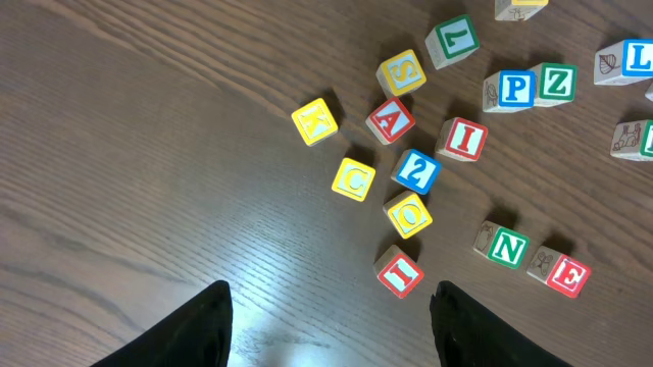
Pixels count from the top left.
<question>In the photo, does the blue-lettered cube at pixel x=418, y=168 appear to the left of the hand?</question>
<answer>No</answer>
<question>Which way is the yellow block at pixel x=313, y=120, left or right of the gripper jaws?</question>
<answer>For the yellow block at pixel x=313, y=120, it's left.</answer>
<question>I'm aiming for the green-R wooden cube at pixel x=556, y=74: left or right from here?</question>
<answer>Right, I think.</answer>
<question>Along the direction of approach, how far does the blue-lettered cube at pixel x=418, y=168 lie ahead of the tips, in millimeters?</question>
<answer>Roughly 184 mm ahead of the tips.</answer>
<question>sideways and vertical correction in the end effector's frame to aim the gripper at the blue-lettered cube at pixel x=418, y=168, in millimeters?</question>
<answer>The in-plane displacement from the gripper axis to the blue-lettered cube at pixel x=418, y=168 amounts to 75 mm to the right and 38 mm down.</answer>
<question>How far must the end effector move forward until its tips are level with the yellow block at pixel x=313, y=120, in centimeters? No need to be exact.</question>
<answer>Approx. 20 cm.</answer>
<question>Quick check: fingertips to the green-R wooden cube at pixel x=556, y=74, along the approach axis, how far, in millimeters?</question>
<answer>213 mm along the approach axis.</answer>
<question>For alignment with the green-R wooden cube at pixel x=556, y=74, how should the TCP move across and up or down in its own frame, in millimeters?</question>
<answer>It's 188 mm to the right and 34 mm up.</answer>
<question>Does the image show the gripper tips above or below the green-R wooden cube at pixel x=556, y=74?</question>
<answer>The gripper tips appear below the green-R wooden cube at pixel x=556, y=74 in the image.</answer>
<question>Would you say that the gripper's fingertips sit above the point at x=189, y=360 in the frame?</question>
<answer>Yes.</answer>
